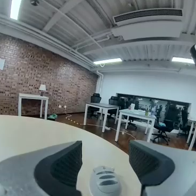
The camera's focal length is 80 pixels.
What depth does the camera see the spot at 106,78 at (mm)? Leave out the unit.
4549
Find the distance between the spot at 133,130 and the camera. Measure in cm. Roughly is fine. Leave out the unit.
253
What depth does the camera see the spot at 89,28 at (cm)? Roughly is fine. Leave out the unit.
201
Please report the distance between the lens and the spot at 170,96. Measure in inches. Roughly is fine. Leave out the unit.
106
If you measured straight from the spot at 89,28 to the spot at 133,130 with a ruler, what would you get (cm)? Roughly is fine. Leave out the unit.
364
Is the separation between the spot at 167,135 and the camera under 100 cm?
no
